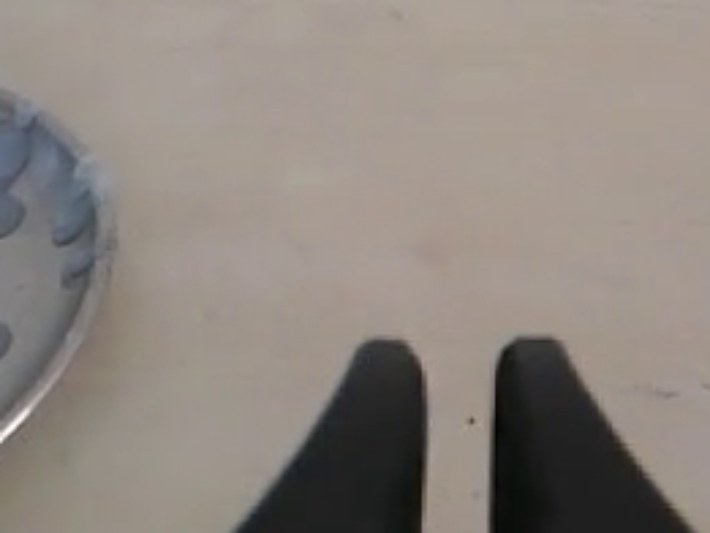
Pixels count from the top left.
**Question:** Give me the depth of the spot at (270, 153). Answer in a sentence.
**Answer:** From the lens, the spot at (270, 153) is about 16.9 inches away.

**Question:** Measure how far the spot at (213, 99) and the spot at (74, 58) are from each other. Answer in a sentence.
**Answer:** A straight line from the spot at (213, 99) to the spot at (74, 58) would be 2.2 inches long.

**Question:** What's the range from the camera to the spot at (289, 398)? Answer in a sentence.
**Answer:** The camera is separated from the spot at (289, 398) by 14.0 inches.

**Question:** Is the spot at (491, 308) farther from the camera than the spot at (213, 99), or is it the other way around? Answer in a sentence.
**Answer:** Of the spot at (491, 308) and the spot at (213, 99), the more distant from the viewpoint is the spot at (213, 99).

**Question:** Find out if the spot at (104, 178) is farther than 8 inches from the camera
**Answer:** Yes

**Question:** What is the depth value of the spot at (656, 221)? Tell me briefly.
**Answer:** The depth of the spot at (656, 221) is 15.5 inches.

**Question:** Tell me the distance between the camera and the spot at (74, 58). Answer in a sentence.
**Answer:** From the look of it, the spot at (74, 58) is 18.6 inches from the camera.

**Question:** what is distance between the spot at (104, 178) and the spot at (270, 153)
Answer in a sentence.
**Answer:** The distance of the spot at (104, 178) from the spot at (270, 153) is about 2.0 inches.

